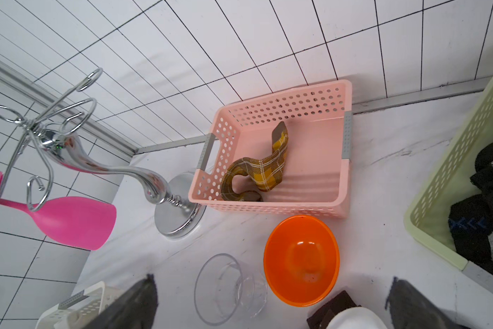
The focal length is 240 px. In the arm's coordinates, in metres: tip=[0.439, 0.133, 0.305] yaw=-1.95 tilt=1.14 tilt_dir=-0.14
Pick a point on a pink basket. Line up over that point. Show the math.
Pink basket: at (314, 109)
Going straight down, the gripper lands at: (372, 324)
Gap right in the picture: about -0.035 m
Gap up in the picture: about 0.331 m
Picture right, in the arm's axes = (cos(yaw), sin(yaw)) = (cos(-1.95), sin(-1.95)) = (-0.370, -0.929)
Picture up, in the arm's axes = (-sin(yaw), cos(yaw)) = (0.929, -0.370)
Move = gap right * picture right + gap up * picture up = -0.035 * (-0.370, -0.929) + 0.331 * (0.929, -0.370) = (0.320, -0.090) m
Target = tip + move = (0.439, 0.133) + (0.320, -0.090) = (0.759, 0.043) m
Length of the move = sqrt(0.320^2 + (-0.090)^2) = 0.332 m
Lined up already (within 0.02 m)? 0.332 >= 0.02, so no
